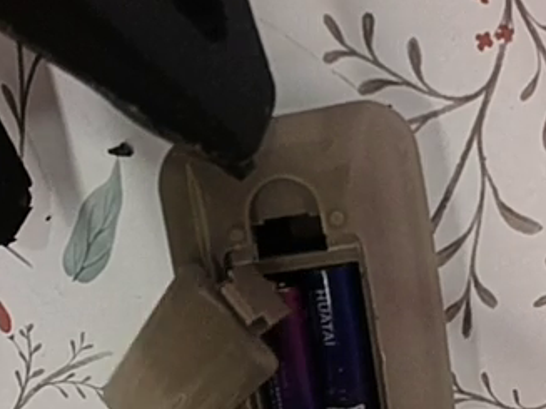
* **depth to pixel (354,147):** 9.6 cm
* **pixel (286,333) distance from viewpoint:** 9.8 cm
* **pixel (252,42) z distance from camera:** 7.6 cm
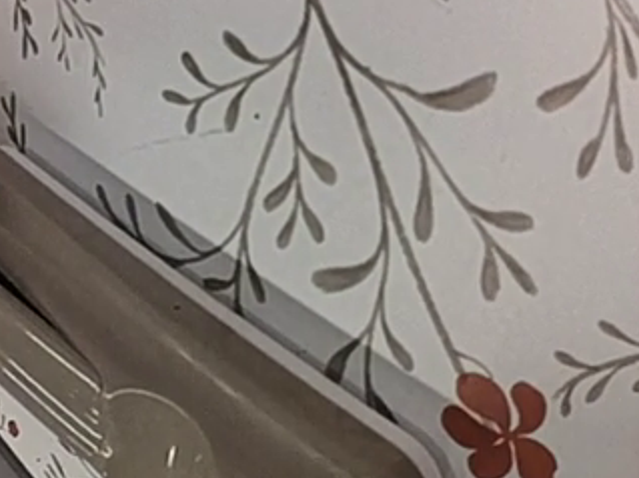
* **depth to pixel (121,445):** 11.3 cm
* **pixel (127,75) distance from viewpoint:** 12.5 cm
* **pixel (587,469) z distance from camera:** 8.2 cm
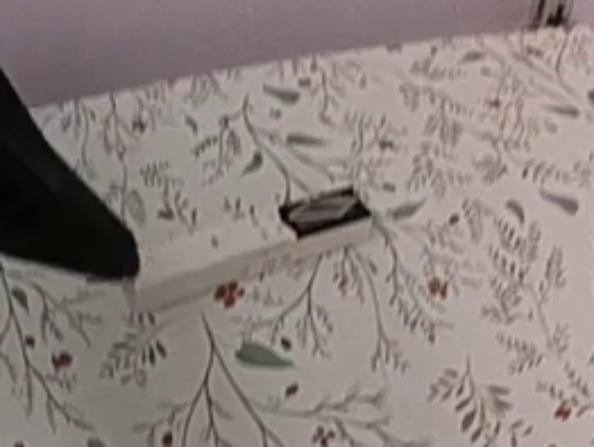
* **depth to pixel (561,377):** 42.0 cm
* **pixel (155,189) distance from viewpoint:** 51.7 cm
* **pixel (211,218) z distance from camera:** 49.8 cm
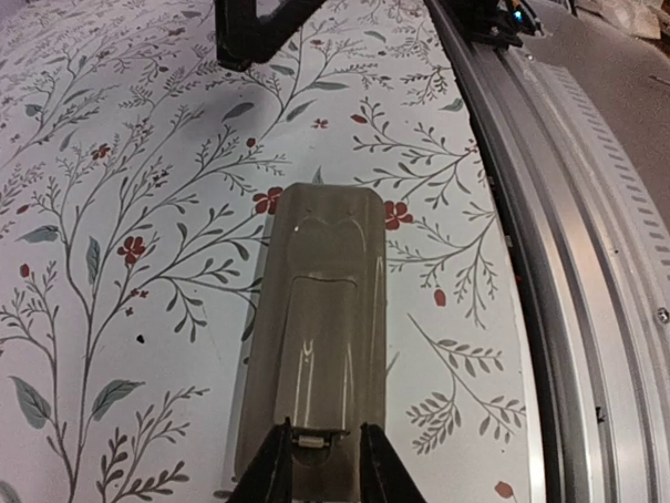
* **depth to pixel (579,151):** 23.5 cm
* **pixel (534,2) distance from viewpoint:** 46.5 cm
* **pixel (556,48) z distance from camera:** 35.1 cm
